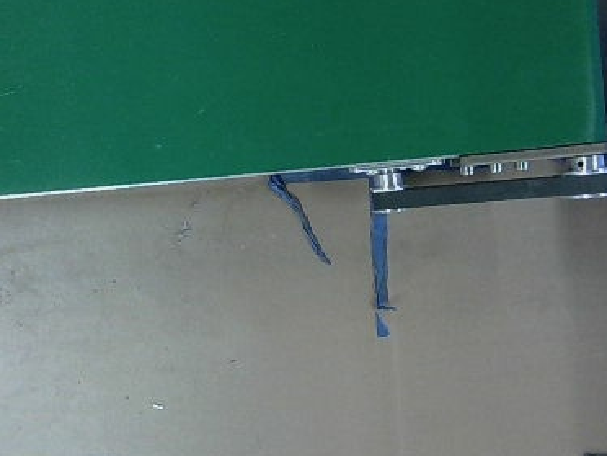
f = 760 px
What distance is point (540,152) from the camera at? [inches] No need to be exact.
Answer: Roughly 15 in.
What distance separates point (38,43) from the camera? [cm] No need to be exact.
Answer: I'd estimate 38 cm.
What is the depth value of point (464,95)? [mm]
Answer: The depth is 384 mm.
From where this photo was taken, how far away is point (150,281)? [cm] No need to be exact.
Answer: 46 cm or so.
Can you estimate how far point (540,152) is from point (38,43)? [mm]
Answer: About 260 mm, straight-line.
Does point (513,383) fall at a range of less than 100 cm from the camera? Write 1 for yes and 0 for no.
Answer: 1
